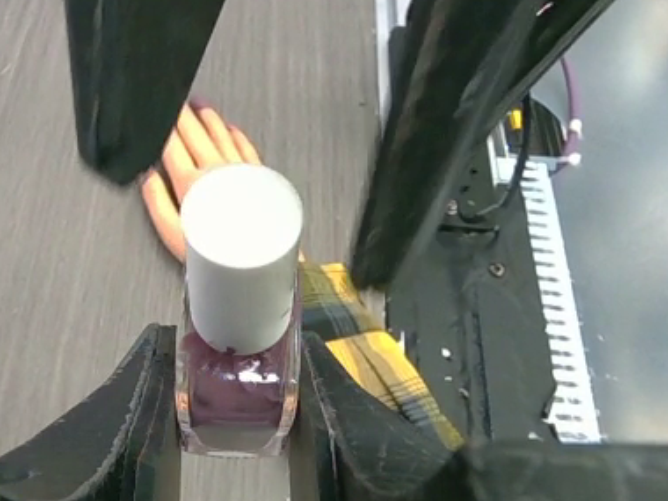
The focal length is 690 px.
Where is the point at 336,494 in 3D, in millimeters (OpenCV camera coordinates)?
(0, 22, 63)

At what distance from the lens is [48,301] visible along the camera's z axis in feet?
1.350

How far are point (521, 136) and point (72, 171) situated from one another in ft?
1.130

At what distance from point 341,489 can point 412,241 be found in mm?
29

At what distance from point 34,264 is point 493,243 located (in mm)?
309

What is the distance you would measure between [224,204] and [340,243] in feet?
1.284

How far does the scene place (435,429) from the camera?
0.360 metres

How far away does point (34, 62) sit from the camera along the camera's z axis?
513 mm

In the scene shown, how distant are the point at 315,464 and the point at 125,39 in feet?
0.183

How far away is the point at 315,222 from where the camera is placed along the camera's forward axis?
0.481 metres

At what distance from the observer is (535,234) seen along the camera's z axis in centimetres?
50.8

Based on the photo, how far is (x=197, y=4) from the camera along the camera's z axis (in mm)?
96

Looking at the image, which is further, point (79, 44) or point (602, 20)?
point (602, 20)

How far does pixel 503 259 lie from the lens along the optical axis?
48.9 centimetres

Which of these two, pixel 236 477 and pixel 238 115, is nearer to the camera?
pixel 236 477

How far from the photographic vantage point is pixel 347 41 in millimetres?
585

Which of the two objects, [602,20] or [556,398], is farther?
[602,20]

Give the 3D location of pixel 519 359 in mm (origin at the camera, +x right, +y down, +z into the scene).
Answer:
(115, 69, 450)

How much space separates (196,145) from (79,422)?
39.4 centimetres

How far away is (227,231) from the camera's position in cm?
8.3

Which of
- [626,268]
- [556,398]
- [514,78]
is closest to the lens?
[514,78]

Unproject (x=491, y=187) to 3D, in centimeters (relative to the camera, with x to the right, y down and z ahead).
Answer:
(11.3, -4.6, 51.9)

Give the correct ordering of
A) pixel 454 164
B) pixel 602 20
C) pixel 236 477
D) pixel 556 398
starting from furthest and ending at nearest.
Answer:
1. pixel 602 20
2. pixel 556 398
3. pixel 236 477
4. pixel 454 164
